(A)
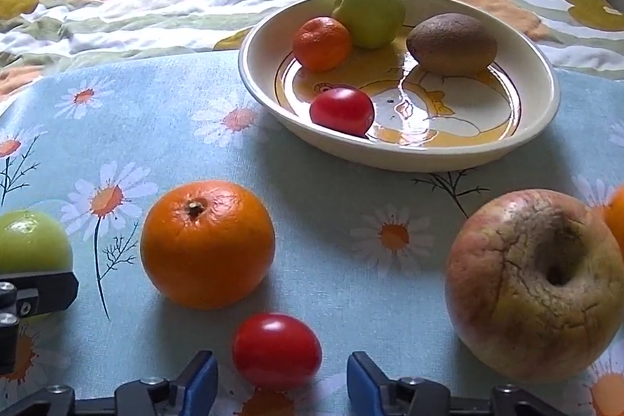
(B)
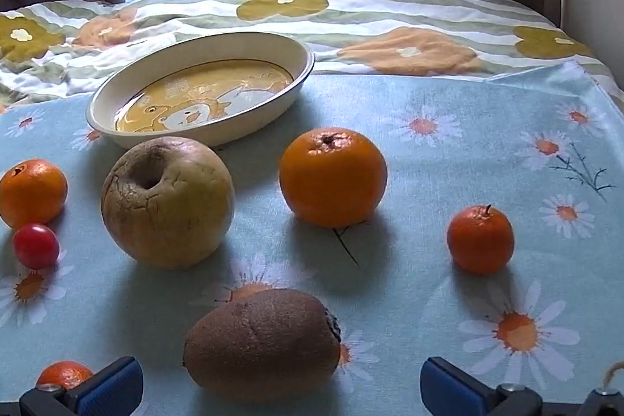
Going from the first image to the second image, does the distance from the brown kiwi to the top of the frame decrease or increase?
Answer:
increase
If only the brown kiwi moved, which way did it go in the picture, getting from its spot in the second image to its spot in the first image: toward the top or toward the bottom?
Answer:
toward the top
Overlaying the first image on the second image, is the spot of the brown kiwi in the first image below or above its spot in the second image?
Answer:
above
